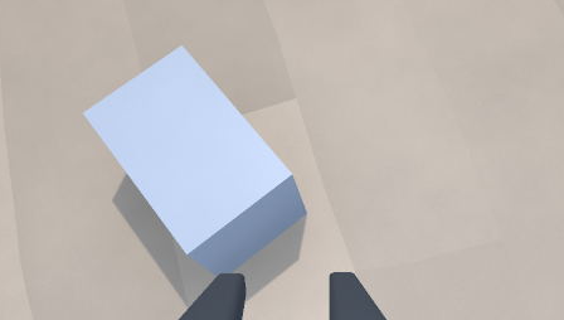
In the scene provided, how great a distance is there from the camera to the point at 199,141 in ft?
0.559

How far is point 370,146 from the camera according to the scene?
201mm

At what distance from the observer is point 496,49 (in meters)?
0.209

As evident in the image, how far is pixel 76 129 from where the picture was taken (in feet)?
0.737

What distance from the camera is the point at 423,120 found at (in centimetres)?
20.2

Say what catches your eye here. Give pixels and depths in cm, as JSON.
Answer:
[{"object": "block", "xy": [198, 163], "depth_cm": 16.7}]

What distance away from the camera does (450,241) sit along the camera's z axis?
0.596 ft

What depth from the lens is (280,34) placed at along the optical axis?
22.8cm

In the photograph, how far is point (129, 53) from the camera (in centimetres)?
23.6
